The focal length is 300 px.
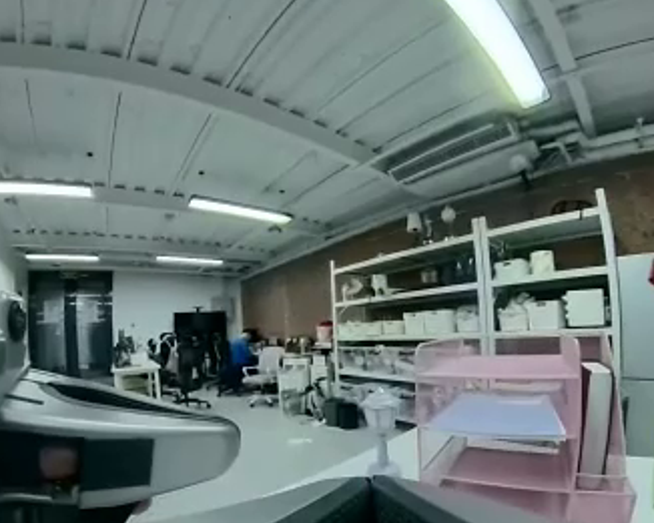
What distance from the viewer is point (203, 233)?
16.827 ft

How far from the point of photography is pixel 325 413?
10.406ft

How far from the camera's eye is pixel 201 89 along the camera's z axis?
6.746ft

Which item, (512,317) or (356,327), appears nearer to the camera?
(512,317)

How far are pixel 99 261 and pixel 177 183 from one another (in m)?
3.137

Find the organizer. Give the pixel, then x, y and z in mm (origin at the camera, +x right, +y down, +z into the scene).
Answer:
(504,429), at (232, 214, 311)

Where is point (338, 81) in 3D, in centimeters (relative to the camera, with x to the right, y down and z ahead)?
(5.4, -135.0, 218.6)

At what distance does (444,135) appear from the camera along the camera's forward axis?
2611 millimetres

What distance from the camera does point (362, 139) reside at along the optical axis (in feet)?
9.604

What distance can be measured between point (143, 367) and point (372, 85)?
4.038 metres

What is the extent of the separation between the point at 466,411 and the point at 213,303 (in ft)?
20.380

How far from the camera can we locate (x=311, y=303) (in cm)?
524.2

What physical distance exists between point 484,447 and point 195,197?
3.420 metres

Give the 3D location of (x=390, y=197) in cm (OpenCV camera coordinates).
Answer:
(83.2, -88.1, 406.9)

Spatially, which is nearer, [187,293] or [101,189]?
[101,189]

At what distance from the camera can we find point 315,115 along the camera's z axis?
257.9 centimetres

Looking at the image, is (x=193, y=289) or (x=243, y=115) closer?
(x=243, y=115)

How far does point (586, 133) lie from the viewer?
200.2 centimetres
